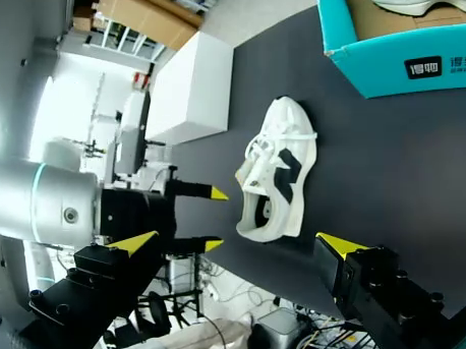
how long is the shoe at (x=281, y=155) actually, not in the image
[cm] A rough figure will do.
Around 28 cm long.
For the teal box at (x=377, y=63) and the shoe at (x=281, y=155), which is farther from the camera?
the shoe
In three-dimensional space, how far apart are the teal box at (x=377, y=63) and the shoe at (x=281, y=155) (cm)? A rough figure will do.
About 23 cm apart.
